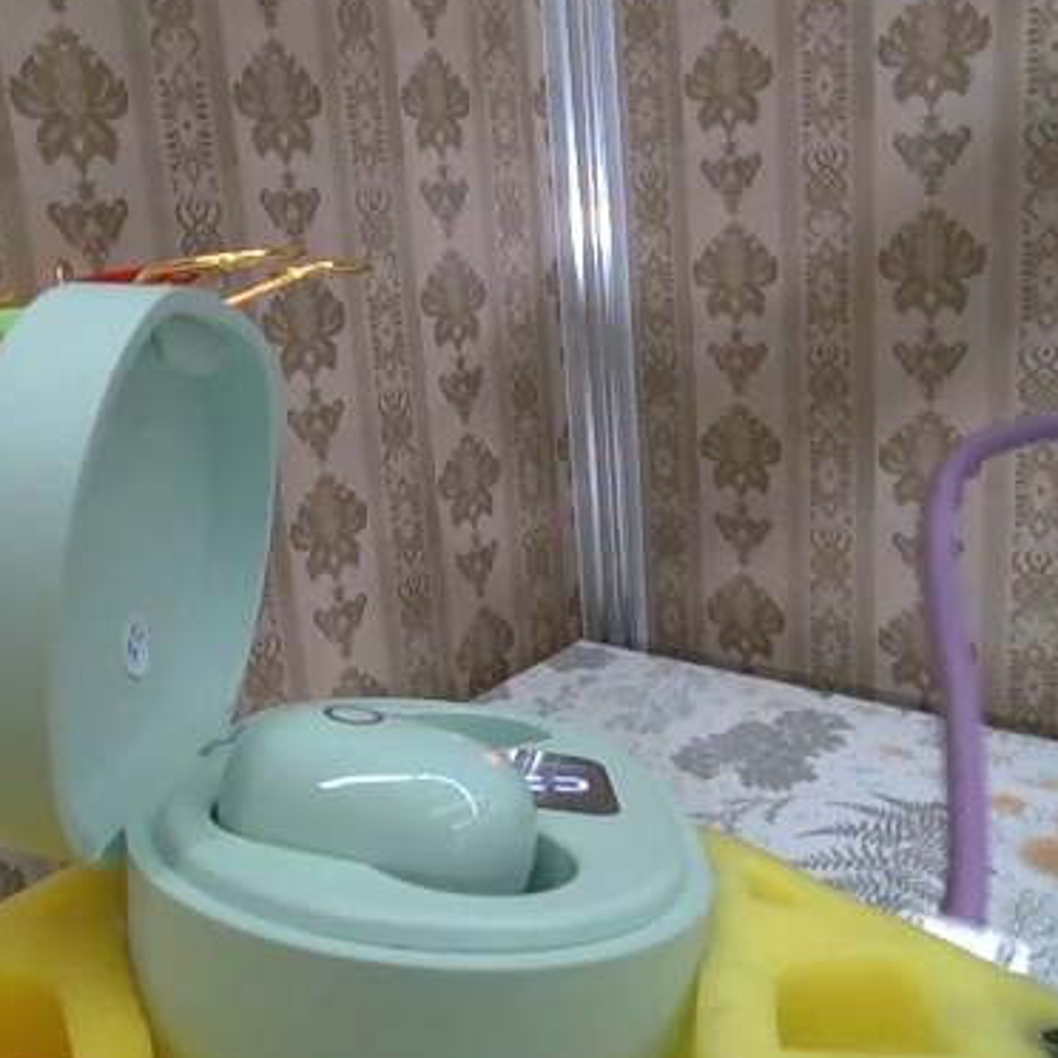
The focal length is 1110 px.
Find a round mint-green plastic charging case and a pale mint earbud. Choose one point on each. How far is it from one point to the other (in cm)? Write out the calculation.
Round mint-green plastic charging case: pixel (385, 1030), depth: about 5.7 cm
Pale mint earbud: pixel (354, 783), depth: about 6.8 cm
Gap across the image: about 1.0 cm
Depth gap = 6.8 - 5.7 = 1.1 cm
Straight-line distance = sqrt(gap across the image^2 + depth gap^2) = sqrt(1.0^2 + 1.1^2) = 1.5 cm
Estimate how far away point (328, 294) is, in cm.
72.2
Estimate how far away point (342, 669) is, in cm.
76.0
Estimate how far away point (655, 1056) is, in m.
0.07
